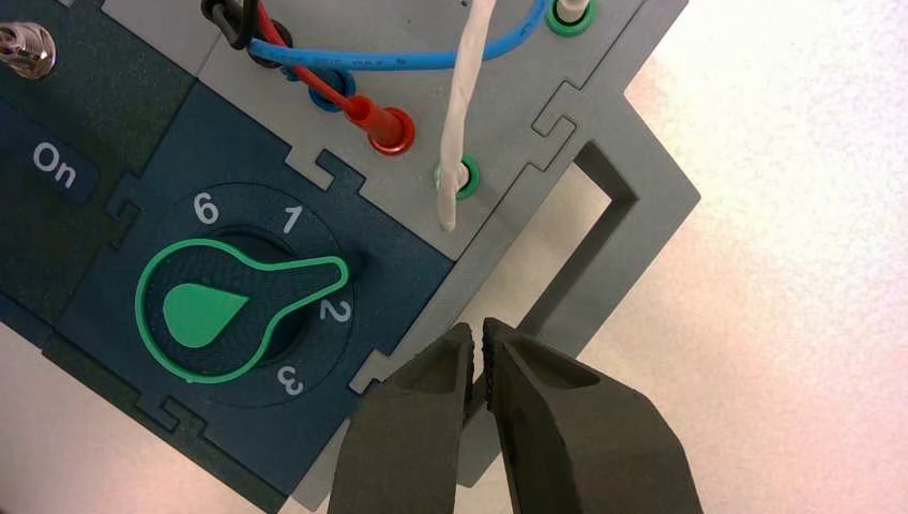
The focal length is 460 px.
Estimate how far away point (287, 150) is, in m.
0.140
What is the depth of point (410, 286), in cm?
14.1
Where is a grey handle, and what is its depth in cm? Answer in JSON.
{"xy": [633, 205], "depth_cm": 13.3}
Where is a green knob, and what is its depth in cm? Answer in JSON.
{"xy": [214, 311], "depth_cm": 12.5}
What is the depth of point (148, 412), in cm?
15.3
